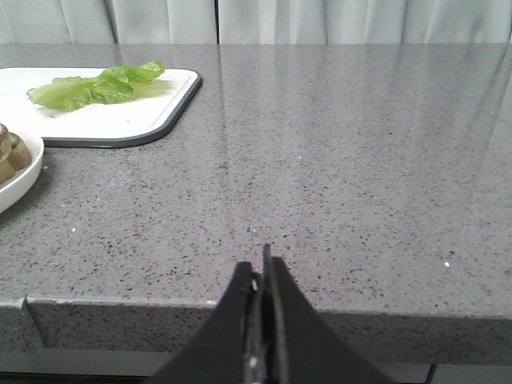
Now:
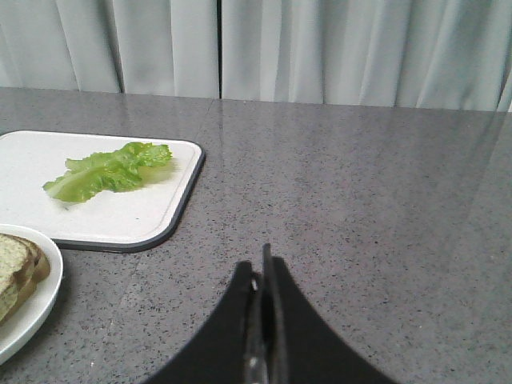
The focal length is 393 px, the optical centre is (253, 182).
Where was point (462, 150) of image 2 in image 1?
[476, 68]
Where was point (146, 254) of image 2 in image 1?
[138, 148]
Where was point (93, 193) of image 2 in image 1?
[81, 104]
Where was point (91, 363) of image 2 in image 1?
[73, 229]
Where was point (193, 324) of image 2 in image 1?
[190, 196]
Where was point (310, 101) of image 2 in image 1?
[312, 42]
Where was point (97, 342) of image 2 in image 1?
[80, 213]
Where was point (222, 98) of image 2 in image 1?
[220, 44]
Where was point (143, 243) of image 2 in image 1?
[135, 137]
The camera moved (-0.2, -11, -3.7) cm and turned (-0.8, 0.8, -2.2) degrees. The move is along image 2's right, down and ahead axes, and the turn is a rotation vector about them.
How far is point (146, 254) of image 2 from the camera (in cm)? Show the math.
Match in image 1: (138, 148)
Lens distortion: small
Corrected for the turn = (138, 148) rotated by (0.8, -0.8, 2.2) degrees = (133, 138)
Shift in y = 138 - 254 = -116 px
Pixels from centre = 138 - 182 = -44 px
Depth = (focal length · move down - pixels from centre · move ahead) / shift = (393 · (-11) - (-44) · (-3.7)) / (-116) = (-4323 - 162.8) / (-116) = -4485.8 / (-116) = 38.7 cm
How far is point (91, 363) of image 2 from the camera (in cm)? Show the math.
Match in image 1: (73, 229)
Lens distortion: small
Corrected for the turn = (73, 229) rotated by (0.8, -0.8, 2.2) degrees = (65, 217)
Shift in y = 217 - 363 = -146 px
Pixels from centre = 217 - 182 = 35 px
Depth = (focal length · move down - pixels from centre · move ahead) / shift = (393 · (-11) - 35 · (-3.7)) / (-146) = (-4323 - (-129.5)) / (-146) = -4193.5 / (-146) = 28.7 cm
